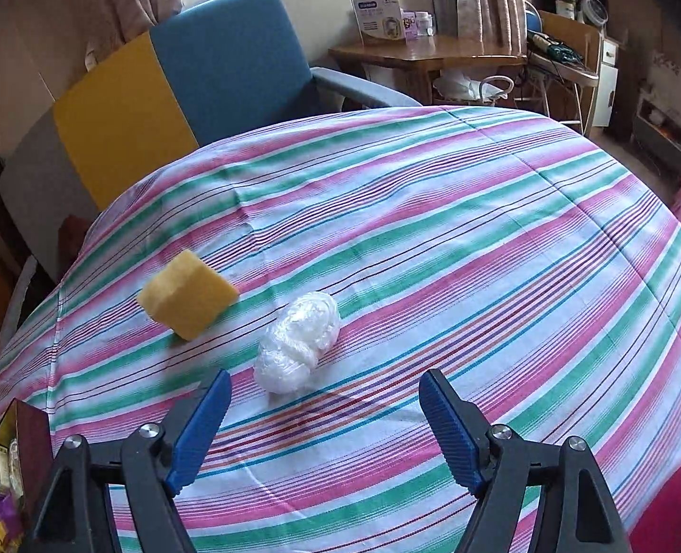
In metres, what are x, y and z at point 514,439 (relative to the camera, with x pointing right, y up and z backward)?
(0.054, -0.048, -0.066)

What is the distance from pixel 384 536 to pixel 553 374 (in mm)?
153

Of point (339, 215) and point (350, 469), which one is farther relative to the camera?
point (339, 215)

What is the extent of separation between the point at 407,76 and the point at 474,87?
9.94 inches

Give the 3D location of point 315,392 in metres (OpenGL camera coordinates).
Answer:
(-0.016, -0.078, -0.186)

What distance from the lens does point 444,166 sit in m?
0.306

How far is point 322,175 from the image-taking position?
1.088 feet

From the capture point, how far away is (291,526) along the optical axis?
13.0cm

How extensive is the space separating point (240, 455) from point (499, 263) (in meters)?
0.249

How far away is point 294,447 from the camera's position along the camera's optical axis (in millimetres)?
165

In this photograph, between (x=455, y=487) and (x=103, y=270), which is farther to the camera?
(x=103, y=270)

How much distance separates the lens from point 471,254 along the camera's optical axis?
0.755 ft

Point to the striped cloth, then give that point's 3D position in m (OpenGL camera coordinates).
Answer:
(422, 254), at (0.069, 0.019, -0.240)

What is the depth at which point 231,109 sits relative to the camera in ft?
2.224

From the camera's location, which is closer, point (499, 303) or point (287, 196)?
point (499, 303)

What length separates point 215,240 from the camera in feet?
0.983

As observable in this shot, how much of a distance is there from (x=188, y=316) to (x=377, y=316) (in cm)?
15.3

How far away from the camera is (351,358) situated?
0.197m
